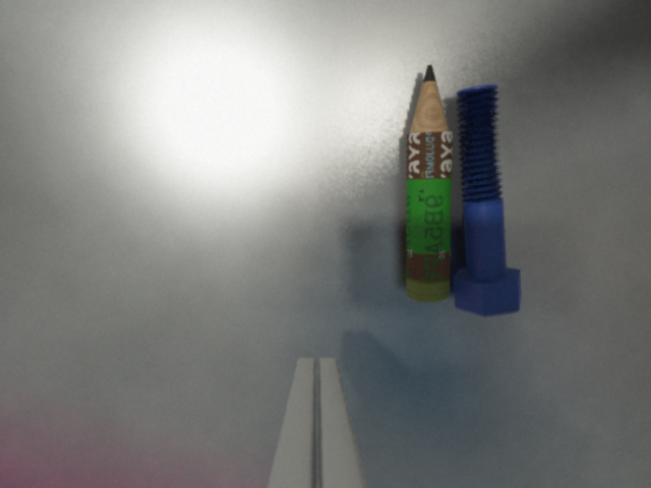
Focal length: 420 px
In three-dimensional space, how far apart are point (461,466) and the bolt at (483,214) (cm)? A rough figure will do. 13 cm
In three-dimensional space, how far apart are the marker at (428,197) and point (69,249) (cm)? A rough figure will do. 15 cm
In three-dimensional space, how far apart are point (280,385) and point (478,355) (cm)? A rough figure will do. 9 cm
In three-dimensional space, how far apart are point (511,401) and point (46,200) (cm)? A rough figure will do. 23 cm
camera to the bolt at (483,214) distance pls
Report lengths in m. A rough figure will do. 0.16 m
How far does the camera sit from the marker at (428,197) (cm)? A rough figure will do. 16 cm
